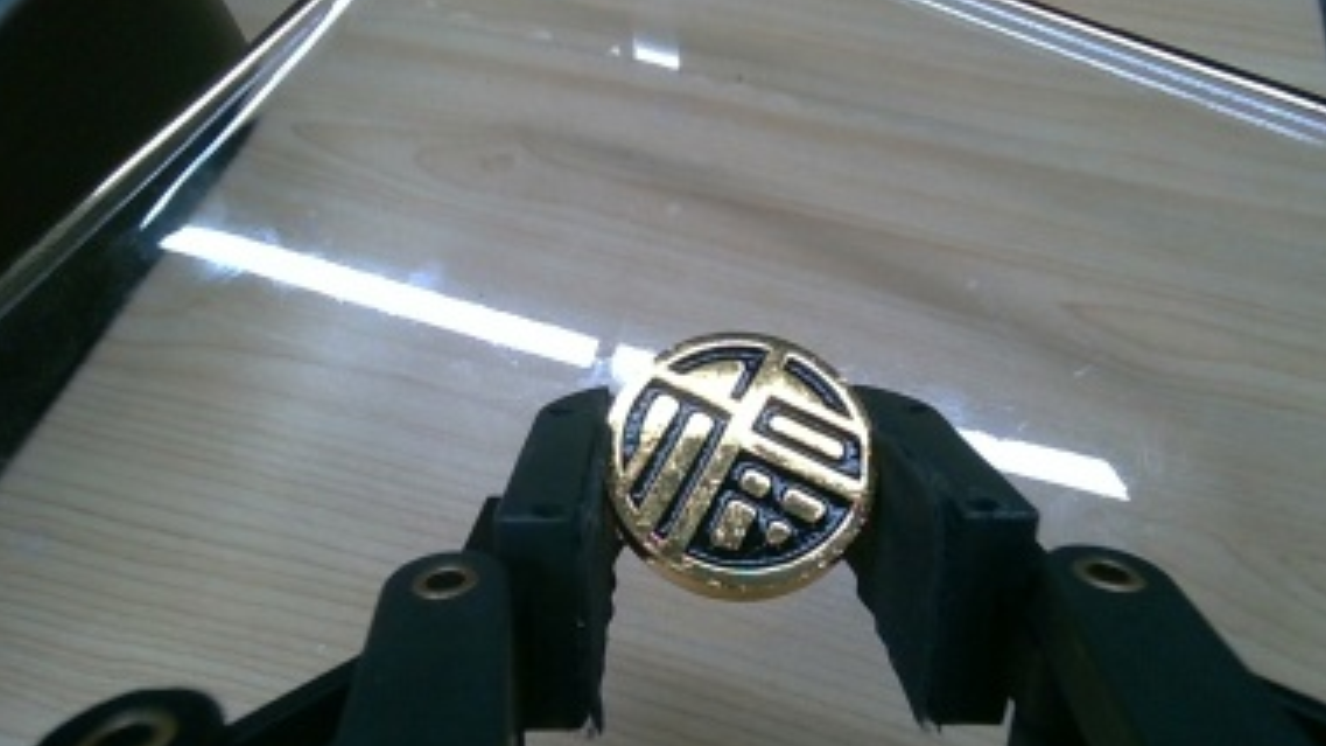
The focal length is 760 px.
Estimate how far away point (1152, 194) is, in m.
0.212
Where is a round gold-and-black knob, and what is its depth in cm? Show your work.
Position in the image: (739, 464)
Edges: (735, 333), (747, 595)
Apparent size = sqrt((747 - 735)**2 + (595 - 333)**2) = 262 px
Physical size ~ 3.2 cm
Depth = focal length * physical size / apparent size = 760 * 3.2 / 262 = 9.3 cm
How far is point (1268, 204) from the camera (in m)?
0.210
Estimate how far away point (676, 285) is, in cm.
19.6
